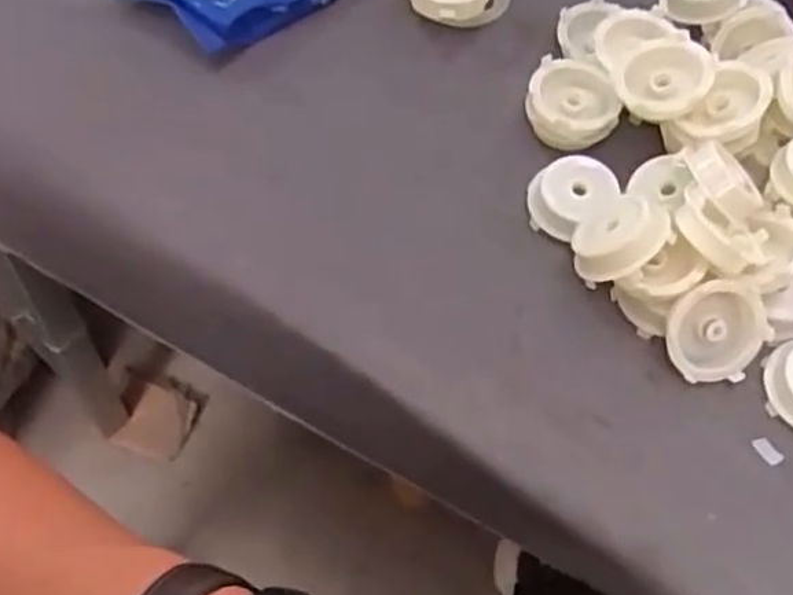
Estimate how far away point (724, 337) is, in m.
0.42
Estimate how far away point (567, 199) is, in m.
0.47
